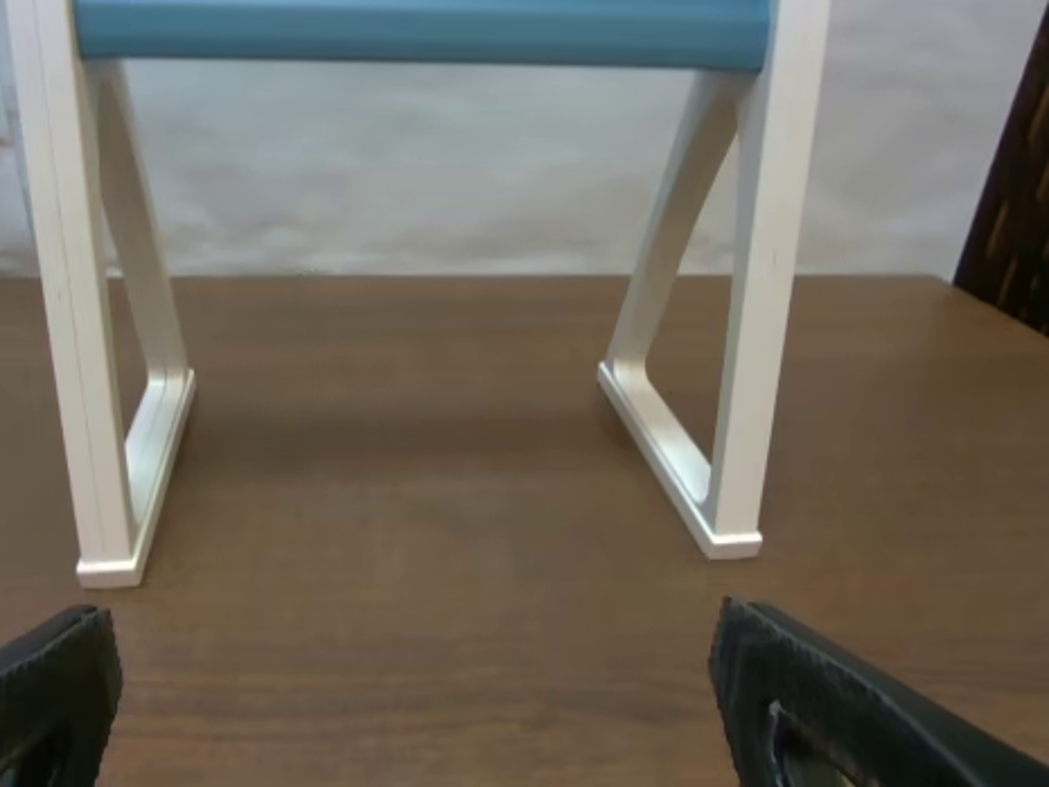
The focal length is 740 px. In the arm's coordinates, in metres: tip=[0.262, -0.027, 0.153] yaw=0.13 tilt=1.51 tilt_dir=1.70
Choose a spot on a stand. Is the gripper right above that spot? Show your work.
Stand: pixel (422, 21)
Spot straight below the gripper: below the picture
Gap right in the picture: about -0.005 m
Gap up in the picture: about 0.236 m
Picture right, in the arm's axes = (cos(yaw), sin(yaw)) = (cos(0.13), sin(0.13)) = (0.992, 0.130)
Picture up, in the arm's axes = (-sin(yaw), cos(yaw)) = (-0.130, 0.992)
Move = gap right * picture right + gap up * picture up = -0.005 * (0.992, 0.130) + 0.236 * (-0.130, 0.992) = (-0.036, 0.233) m
Target = tip + move = (0.262, -0.027) + (-0.036, 0.233) = (0.226, 0.206) m
Length of the move = sqrt((-0.036)^2 + 0.233^2) = 0.236 m
Lined up (within 0.02 m)? 0.236 >= 0.02, so no
